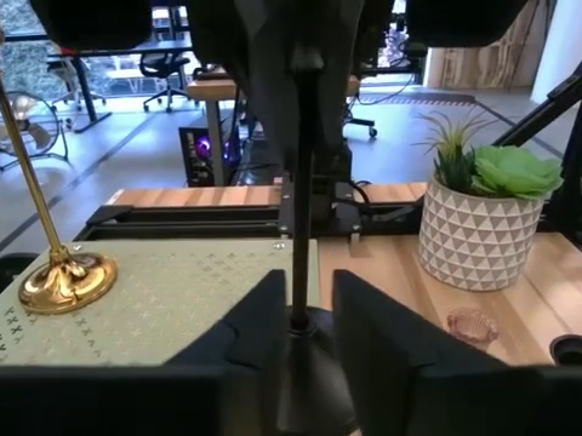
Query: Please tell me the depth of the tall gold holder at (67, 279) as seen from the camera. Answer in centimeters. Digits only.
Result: 27.6
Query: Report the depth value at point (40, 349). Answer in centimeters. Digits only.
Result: 23.5
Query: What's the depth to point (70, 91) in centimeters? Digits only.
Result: 420.1
